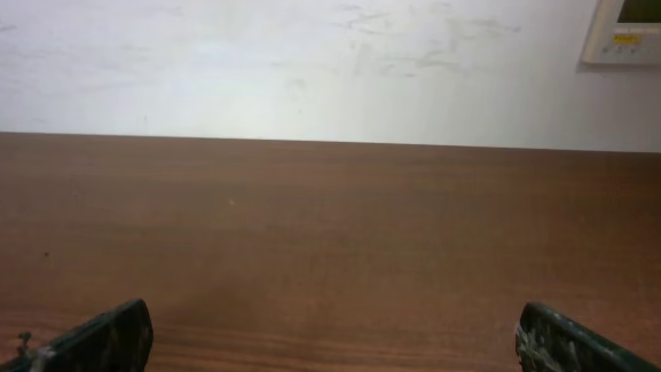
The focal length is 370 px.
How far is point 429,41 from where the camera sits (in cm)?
54.0

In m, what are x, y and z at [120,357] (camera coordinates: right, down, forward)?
(-0.047, 0.038, 0.082)

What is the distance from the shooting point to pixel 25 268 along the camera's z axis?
35.6 centimetres

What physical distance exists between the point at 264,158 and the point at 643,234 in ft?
1.61

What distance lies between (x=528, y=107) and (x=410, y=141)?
188 mm

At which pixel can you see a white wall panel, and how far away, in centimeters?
[647, 22], 49.4 centimeters

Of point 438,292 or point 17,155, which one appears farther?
point 17,155

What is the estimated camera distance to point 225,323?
0.986ft

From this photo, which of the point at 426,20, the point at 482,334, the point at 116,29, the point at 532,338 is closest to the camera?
the point at 532,338

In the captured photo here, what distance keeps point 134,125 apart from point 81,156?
97mm

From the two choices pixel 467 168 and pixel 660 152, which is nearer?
pixel 467 168

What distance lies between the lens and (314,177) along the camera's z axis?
0.52m

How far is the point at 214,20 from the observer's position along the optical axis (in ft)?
1.79

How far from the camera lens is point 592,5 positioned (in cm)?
50.2

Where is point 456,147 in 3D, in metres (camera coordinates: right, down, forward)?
(0.208, -0.064, 0.611)

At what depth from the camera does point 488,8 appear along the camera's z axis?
0.51 m

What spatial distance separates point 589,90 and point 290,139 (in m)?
0.47

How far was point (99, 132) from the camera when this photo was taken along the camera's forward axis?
0.65 meters
